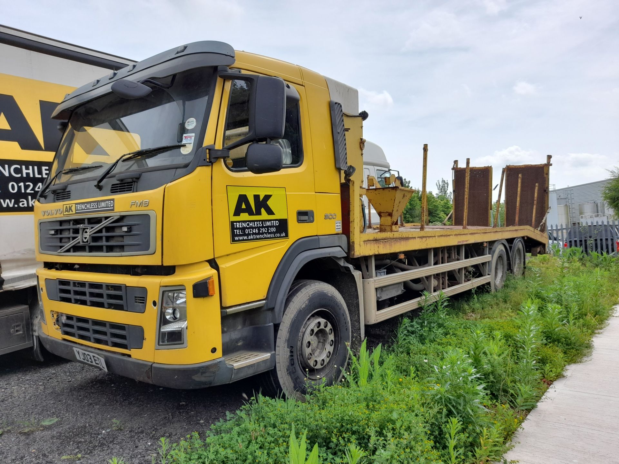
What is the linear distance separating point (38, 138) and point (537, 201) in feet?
30.6

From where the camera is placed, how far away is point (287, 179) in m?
3.65

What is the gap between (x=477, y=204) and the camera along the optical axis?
31.3ft

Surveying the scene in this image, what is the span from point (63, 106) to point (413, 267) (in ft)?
13.4

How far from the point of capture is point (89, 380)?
443 centimetres

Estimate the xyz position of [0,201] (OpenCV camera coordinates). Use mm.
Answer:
(-3044, -300, 4469)

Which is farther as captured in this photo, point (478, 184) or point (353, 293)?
point (478, 184)

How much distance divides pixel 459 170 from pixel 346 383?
21.7 ft

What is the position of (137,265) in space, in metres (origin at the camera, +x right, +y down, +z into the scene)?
(-1.18, 0.23, 3.11)

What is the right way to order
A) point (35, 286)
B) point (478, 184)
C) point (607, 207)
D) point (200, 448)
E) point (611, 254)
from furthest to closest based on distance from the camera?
point (607, 207) → point (611, 254) → point (478, 184) → point (35, 286) → point (200, 448)

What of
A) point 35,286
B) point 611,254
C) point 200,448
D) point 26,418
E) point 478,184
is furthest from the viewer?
point 611,254

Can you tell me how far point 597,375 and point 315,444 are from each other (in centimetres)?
324

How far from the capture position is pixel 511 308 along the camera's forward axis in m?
6.83

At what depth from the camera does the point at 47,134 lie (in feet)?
16.1

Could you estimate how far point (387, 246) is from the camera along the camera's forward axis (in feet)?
15.6

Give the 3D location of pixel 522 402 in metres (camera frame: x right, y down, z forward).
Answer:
(1.67, 1.34, 3.54)

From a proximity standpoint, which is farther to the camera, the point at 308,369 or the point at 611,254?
the point at 611,254

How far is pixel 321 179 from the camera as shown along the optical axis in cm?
400

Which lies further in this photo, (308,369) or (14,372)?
(14,372)

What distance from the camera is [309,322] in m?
3.73

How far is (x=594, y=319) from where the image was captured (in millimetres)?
5996

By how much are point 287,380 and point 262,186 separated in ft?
4.91

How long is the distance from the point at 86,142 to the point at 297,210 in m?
1.86
